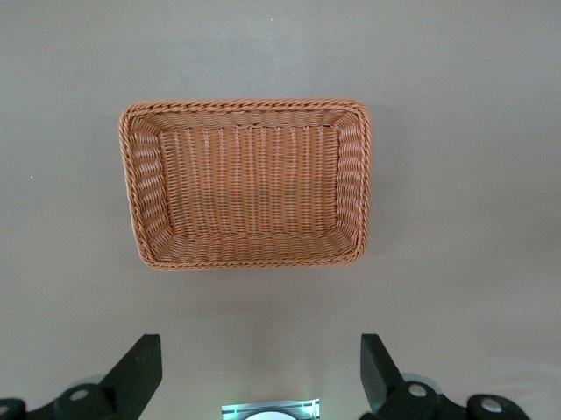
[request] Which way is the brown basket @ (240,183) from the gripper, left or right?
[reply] Left
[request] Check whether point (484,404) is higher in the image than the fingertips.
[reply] No
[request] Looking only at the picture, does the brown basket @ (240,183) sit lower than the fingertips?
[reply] No
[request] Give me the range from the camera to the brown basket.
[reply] 0.538 meters
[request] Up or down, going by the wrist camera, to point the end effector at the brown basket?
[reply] Up
